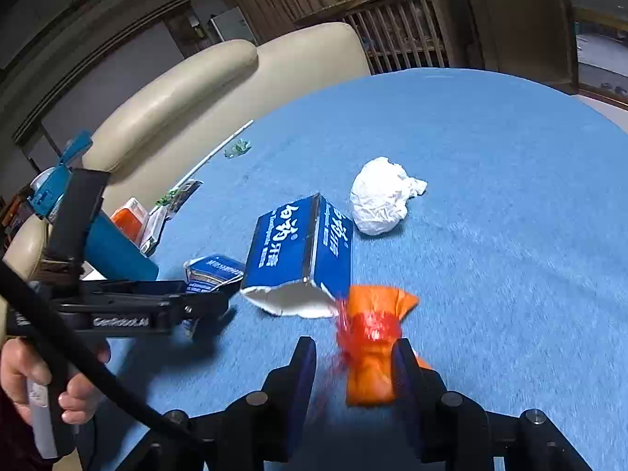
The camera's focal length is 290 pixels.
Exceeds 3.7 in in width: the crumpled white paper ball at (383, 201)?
no
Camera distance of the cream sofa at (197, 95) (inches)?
roughly 21.7 in
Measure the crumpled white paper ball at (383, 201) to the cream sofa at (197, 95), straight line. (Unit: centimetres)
roughly 65.9 cm
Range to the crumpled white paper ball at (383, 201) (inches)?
roughly 8.2 in
